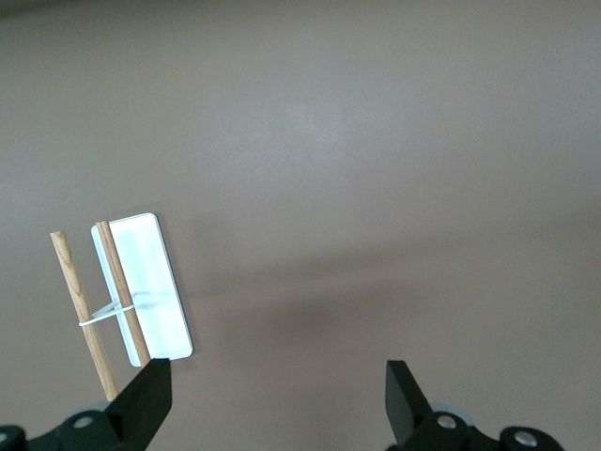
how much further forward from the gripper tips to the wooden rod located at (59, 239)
28.0 centimeters
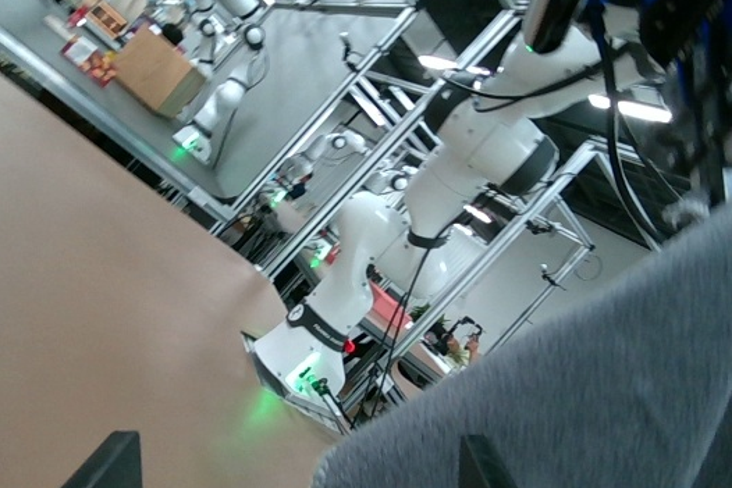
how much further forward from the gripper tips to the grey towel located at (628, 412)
1.3 centimeters
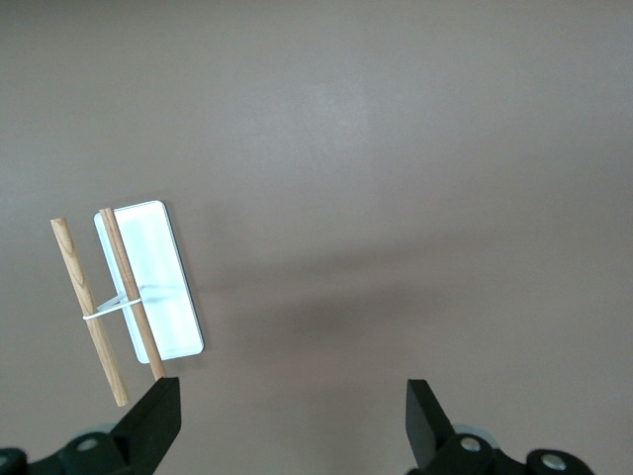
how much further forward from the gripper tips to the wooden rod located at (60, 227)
27.2 centimeters
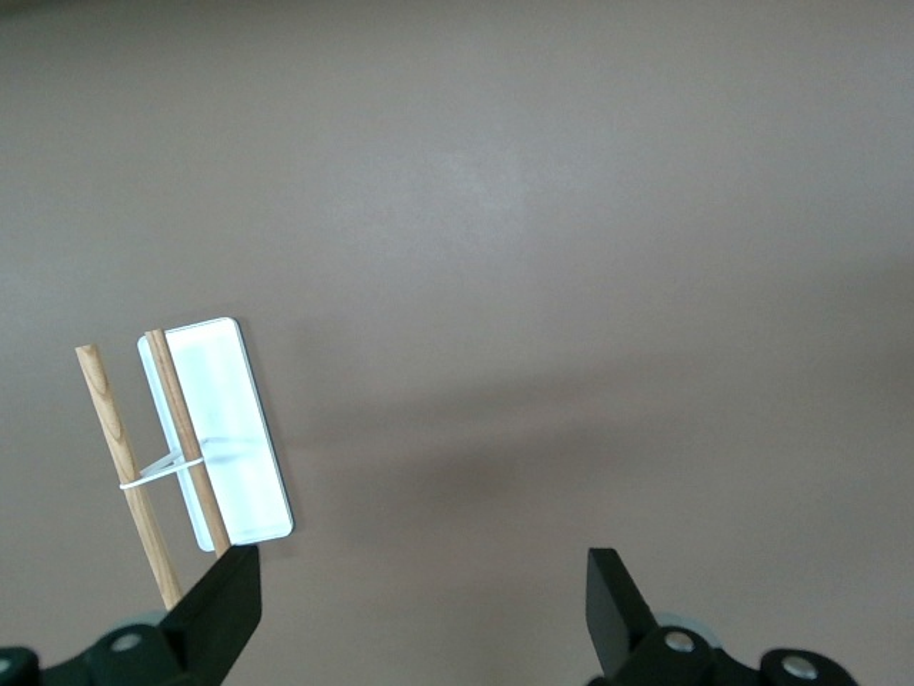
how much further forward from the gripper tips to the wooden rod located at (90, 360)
27.9 centimeters
